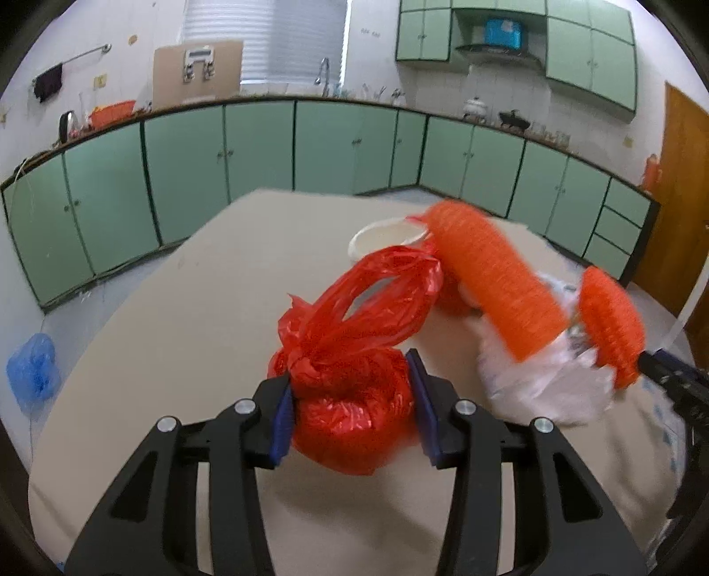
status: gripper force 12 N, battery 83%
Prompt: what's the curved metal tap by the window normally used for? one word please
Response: water

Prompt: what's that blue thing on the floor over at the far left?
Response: it's a crumpled blue plastic bag.

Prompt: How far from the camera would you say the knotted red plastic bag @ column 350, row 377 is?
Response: 96 millimeters

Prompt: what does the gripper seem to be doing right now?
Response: it seems to be picking up or moving a tied red plastic bag at the table.

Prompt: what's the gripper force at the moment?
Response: the gripper force is 12 N.

